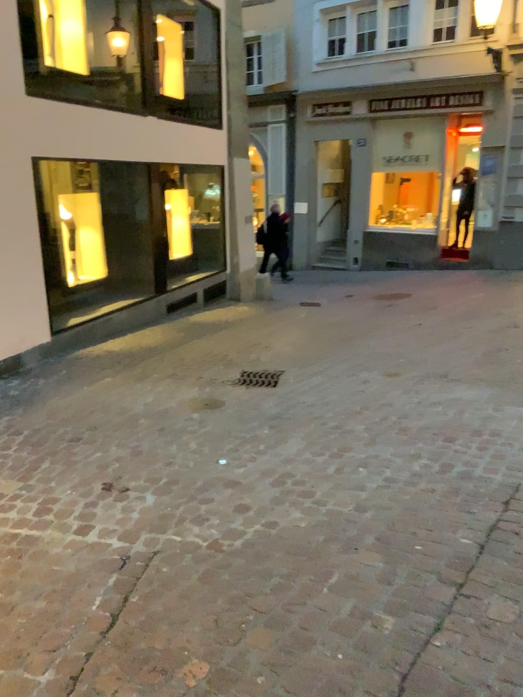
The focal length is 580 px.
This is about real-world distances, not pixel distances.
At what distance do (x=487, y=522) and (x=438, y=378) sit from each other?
2.34m

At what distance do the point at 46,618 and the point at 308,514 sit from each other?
1.19 meters

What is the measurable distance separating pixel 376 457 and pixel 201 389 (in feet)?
6.02

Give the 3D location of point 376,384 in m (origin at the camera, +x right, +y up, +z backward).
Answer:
(0.94, -0.35, -4.72)

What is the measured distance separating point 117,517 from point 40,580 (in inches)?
20.4

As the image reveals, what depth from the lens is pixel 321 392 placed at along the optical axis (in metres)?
4.61

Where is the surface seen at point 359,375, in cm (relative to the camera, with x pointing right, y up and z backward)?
(85, -30, -497)

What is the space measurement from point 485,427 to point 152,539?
2.21m

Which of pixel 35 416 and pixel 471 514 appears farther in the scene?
pixel 35 416

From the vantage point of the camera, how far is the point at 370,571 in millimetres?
2242

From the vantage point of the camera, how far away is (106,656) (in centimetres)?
189

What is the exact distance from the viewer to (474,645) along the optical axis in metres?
1.83

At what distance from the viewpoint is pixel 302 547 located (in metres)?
2.45

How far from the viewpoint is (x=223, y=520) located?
8.91 ft

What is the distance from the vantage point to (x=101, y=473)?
3215mm

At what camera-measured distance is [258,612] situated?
6.74 ft

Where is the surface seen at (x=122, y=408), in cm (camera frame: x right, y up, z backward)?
(-101, -50, -425)

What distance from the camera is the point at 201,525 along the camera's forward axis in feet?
8.77

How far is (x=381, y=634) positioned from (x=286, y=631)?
1.03ft
